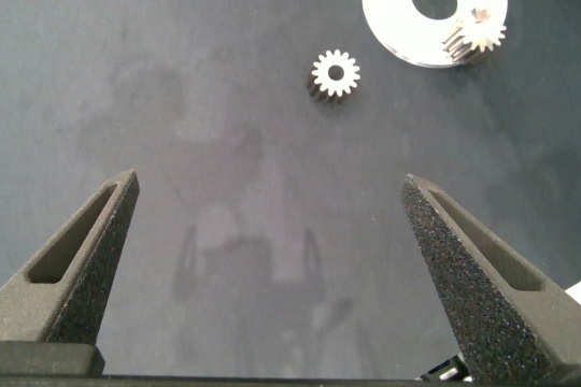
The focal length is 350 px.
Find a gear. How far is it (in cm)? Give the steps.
Location: (332, 76)
Edges: (325, 101), (342, 54)
Size in the image = sqrt((342 - 325)^2 + (101 - 54)^2) = 50 px
Physical size ≈ 4.3 cm
Distance = focal length * physical size / size in the image = 350 * 4.3 / 50 = 30.1 cm
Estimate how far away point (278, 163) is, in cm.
32.0
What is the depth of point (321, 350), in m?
0.30
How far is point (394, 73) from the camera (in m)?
0.33
